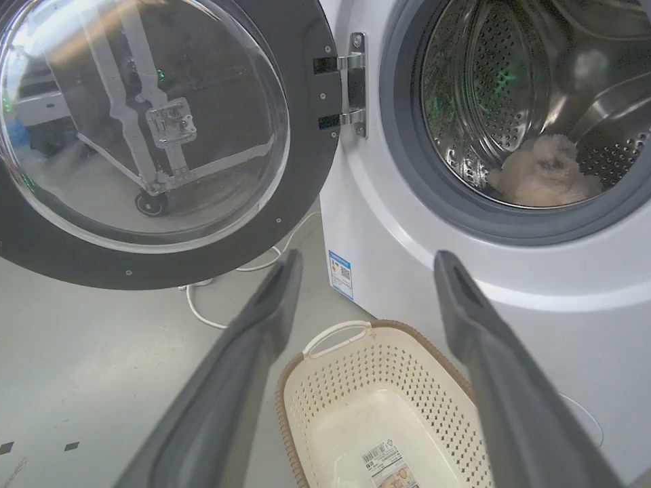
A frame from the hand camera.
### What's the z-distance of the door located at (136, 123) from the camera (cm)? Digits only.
34.8

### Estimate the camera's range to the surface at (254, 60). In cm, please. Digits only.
34.7

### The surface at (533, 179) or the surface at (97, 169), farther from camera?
surface at (533, 179)

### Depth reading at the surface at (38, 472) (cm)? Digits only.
55.7

